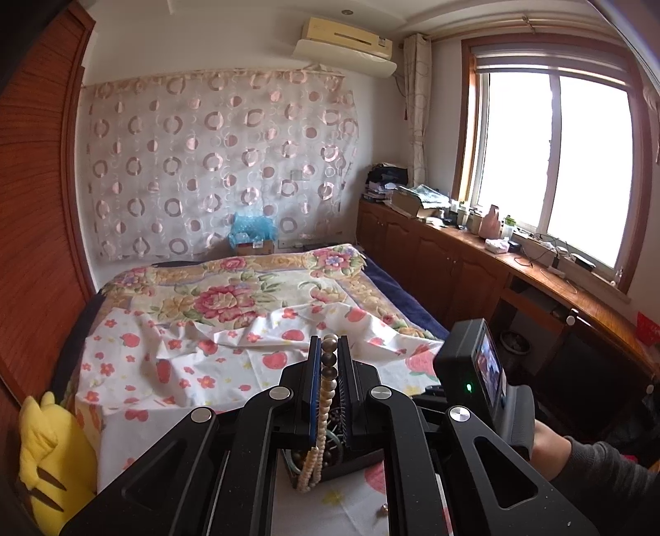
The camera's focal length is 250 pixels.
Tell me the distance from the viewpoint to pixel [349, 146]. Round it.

The camera's distance to pixel [349, 146] comes out to 196 cm.

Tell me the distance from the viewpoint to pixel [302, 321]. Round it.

The camera's distance to pixel [302, 321] comes out to 96 cm.

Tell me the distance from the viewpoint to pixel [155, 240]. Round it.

The camera's distance to pixel [155, 240] comes out to 164 cm.

